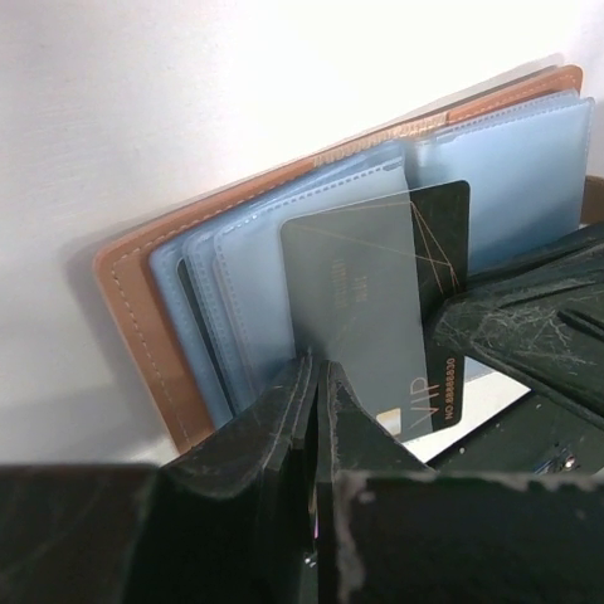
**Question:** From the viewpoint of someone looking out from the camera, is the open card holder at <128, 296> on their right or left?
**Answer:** left

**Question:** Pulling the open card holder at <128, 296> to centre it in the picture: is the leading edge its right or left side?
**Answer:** right

